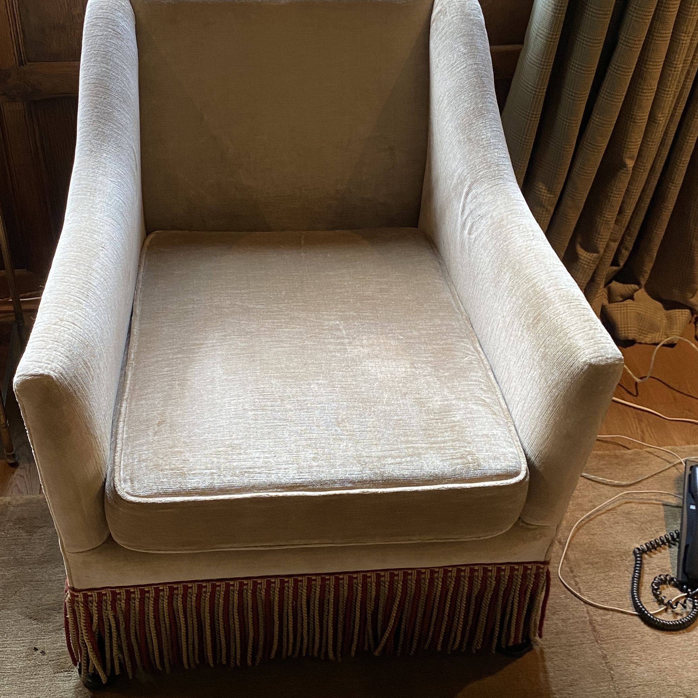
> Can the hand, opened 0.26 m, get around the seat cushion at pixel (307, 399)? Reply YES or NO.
NO
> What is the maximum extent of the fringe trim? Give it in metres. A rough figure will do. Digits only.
0.7
